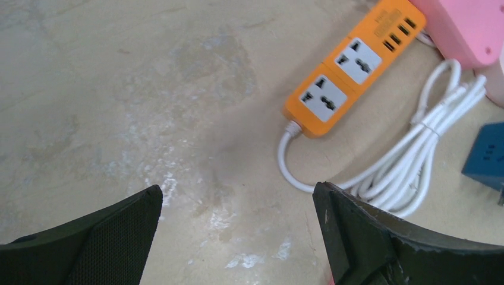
remaining TCP advance to the orange power strip	0.13 meters
left or right from the gripper to the orange power strip	right
